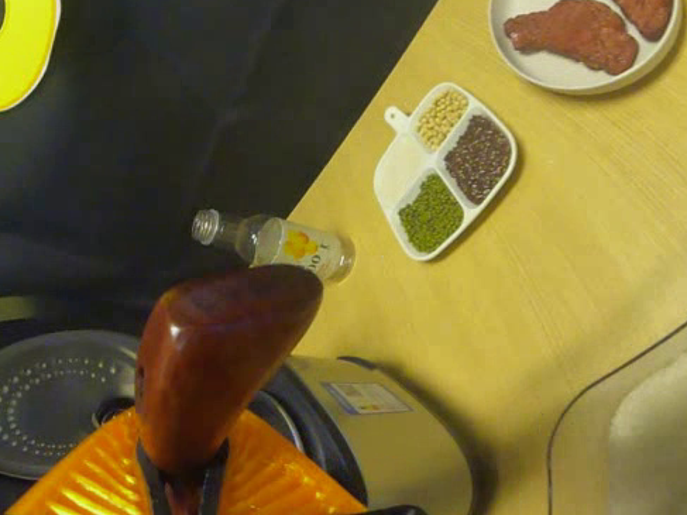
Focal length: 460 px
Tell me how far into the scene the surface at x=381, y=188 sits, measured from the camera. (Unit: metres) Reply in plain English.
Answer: Seen from the camera, the surface at x=381, y=188 lies at a depth of 0.528 metres.
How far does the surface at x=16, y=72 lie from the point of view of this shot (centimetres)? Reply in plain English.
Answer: The camera sees the surface at x=16, y=72 at a depth of 42.0 centimetres.
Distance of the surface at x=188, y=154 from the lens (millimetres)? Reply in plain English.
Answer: The surface at x=188, y=154 lies at roughly 601 millimetres from the camera.
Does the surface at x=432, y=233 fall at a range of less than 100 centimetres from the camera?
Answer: Yes.
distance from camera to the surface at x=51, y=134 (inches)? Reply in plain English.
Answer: Along the camera's viewing axis, the surface at x=51, y=134 is 20.0 inches out.
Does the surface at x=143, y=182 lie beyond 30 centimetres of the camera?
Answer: Yes.
